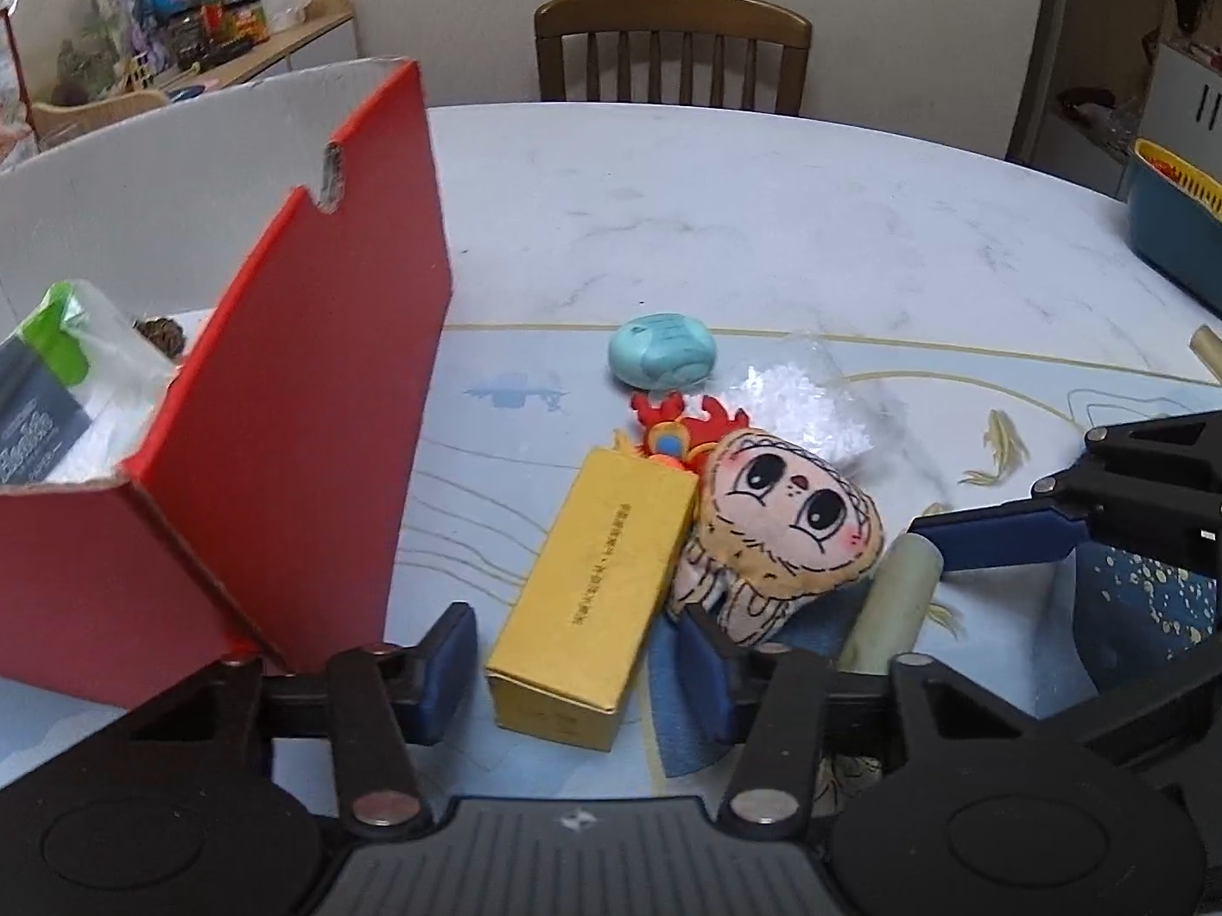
Q: I'd like the distance from the camera to the case.
[A] 15.0 cm [B] 25.3 cm
A: A
Q: What gripper opening do I need for the yellow carton?
A: 3.0 cm
Q: How long is the yellow carton in reality?
[A] 15.2 cm [B] 7.7 cm
A: B
Q: Depth to the red box, please.
[A] 7.6 cm [B] 13.1 cm
A: B
Q: The yellow carton vs the red charm, which is nearer the lens?
[A] the yellow carton [B] the red charm
A: A
